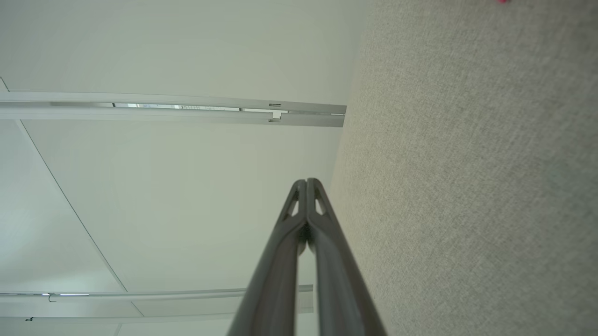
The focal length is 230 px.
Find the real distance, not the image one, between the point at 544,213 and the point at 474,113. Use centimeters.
6.9

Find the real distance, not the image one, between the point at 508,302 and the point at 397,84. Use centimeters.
19.4

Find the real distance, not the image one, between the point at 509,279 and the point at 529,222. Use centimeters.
3.5

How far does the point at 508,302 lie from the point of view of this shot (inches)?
4.8

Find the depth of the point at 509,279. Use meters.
0.121

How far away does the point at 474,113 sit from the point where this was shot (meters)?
0.144

